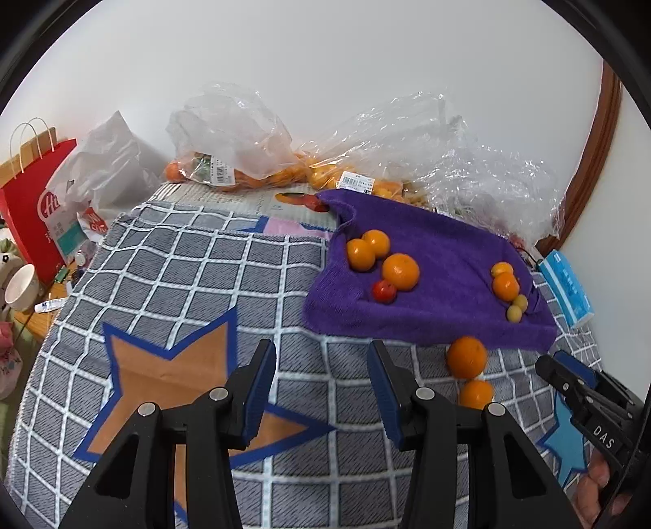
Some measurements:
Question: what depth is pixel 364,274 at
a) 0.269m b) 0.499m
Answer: a

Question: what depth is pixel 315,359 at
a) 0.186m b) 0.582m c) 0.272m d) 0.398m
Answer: a

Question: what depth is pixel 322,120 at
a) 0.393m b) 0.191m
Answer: a

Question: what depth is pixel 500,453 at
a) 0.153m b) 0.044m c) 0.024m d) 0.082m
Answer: b

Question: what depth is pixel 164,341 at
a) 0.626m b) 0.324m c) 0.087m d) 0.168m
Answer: d

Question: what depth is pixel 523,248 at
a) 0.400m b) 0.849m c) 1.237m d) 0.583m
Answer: a

